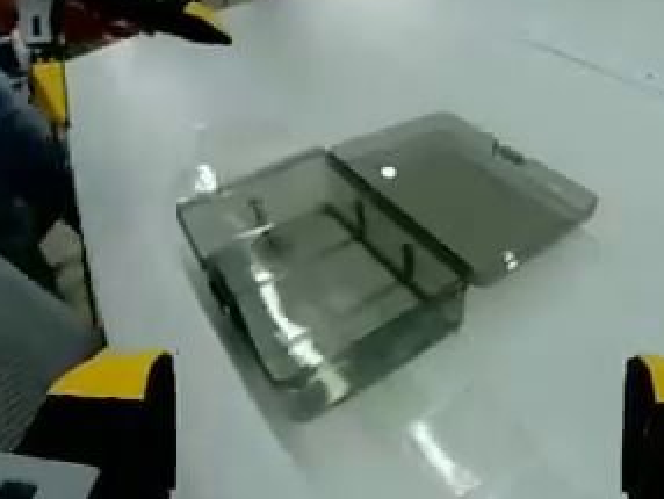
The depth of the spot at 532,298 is 28.0 centimetres.
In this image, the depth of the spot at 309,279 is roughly 31.7 centimetres.
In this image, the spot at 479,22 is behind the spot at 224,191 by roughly 31.3 centimetres.
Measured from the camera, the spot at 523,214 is 30.1 centimetres away.
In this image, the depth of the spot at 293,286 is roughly 31.5 centimetres.
